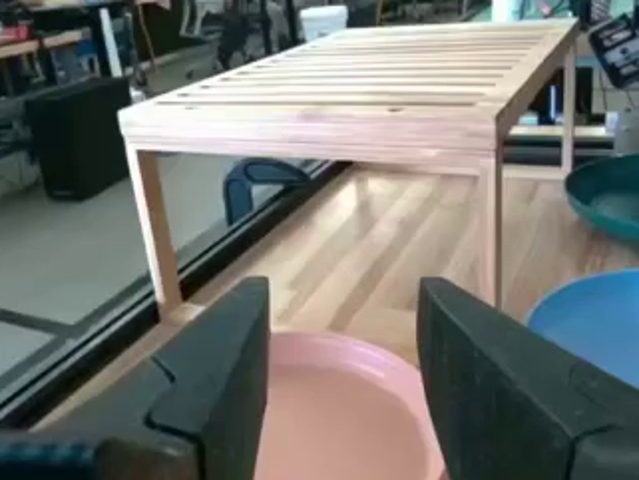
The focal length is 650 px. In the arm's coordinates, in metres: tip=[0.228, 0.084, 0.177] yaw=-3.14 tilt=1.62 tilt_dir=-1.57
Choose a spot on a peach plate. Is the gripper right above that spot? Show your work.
Peach plate: at (337, 441)
Spot straight below the gripper: below the picture
Offset right in the picture ≈ -0.009 m
Offset up in the picture ≈ 0.203 m
Picture right, in the arm's axes = (cos(yaw), sin(yaw)) = (cos(-3.14), sin(-3.14)) = (-1.000, -0.002)
Picture up, in the arm's axes = (-sin(yaw), cos(yaw)) = (0.002, -1.000)
Move = offset right × picture right + offset up × picture up = -0.009 × (-1.000, -0.002) + 0.203 × (0.002, -1.000) = (0.009, -0.203) m
Target = tip + move = (0.228, 0.084) + (0.009, -0.203) = (0.237, -0.119) m
Length of the move = √(0.009² + (-0.203)²) = 0.203 m
Lined up (within 0.02 m)? 0.203 ≥ 0.02, so no
